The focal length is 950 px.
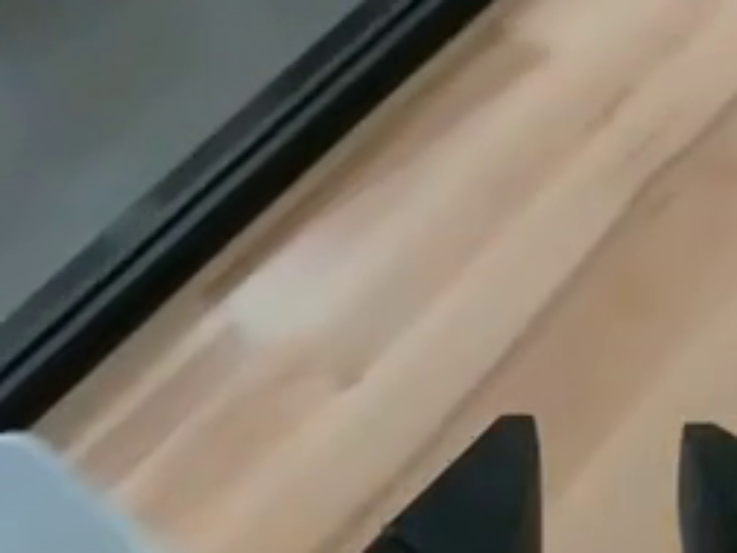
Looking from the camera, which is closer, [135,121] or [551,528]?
[551,528]

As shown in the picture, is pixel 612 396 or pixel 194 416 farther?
pixel 194 416

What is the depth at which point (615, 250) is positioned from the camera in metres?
0.33

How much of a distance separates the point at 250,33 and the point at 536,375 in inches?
70.13

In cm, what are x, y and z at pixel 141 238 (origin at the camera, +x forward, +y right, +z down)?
(39.6, -8.8, -1.5)

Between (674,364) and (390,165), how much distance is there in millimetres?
152

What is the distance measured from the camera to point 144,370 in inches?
15.08

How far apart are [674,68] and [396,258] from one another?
0.13 m

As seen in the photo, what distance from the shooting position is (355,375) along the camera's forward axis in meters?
0.34

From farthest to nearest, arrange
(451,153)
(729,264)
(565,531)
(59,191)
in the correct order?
1. (59,191)
2. (451,153)
3. (729,264)
4. (565,531)

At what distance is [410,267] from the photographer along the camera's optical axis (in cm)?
36.0

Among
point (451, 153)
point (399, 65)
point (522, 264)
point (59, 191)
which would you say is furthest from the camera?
point (59, 191)

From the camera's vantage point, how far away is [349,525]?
1.019 feet

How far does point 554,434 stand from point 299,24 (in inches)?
68.70

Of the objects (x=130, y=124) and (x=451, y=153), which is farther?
(x=130, y=124)

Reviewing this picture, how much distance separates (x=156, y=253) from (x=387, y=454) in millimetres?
133

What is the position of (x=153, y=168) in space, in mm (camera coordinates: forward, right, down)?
(1855, -389, -200)

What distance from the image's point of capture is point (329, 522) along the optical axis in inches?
12.38

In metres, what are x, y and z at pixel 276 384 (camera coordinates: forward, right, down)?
(0.354, -0.032, 0.039)

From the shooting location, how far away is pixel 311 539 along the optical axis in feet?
1.03

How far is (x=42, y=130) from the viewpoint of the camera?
2.05 m

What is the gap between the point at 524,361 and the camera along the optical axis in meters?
0.32
